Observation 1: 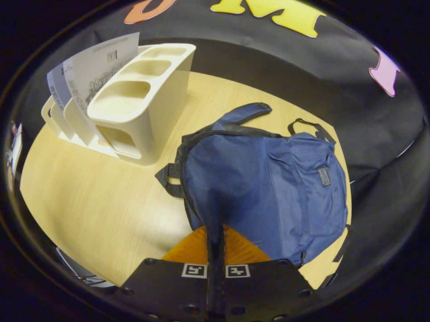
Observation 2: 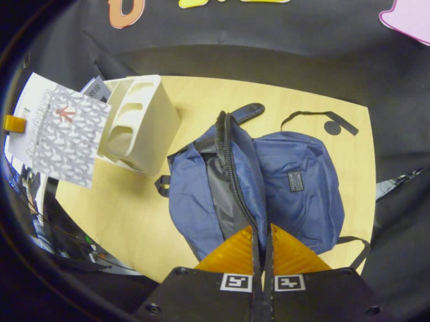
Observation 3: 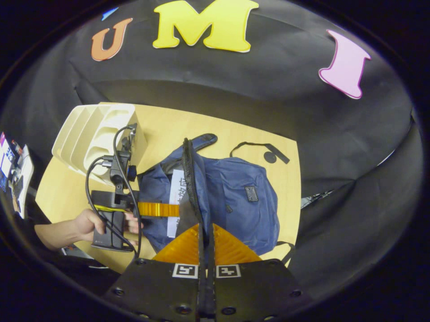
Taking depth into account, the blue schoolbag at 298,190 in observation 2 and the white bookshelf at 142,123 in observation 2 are 15.9 inches apart.
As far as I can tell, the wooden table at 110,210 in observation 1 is 9.0 inches from the camera.
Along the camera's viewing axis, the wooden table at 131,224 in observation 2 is 19.4 inches out.
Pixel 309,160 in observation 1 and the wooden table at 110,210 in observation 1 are 17.8 inches apart.
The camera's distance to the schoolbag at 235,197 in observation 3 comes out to 16.0 inches.
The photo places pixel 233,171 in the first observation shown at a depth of 9.7 inches.
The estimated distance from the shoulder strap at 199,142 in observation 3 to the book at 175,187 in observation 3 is 9.6 inches.
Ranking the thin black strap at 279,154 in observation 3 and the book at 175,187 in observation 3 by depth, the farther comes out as the thin black strap.
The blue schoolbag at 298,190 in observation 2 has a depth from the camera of 14.4 inches.
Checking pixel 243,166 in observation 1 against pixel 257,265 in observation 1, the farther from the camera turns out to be pixel 243,166 in observation 1.
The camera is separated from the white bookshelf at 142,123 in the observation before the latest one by 16.5 inches.
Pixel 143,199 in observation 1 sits 10.0 inches from the camera.
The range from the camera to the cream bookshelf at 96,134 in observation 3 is 13.6 inches.
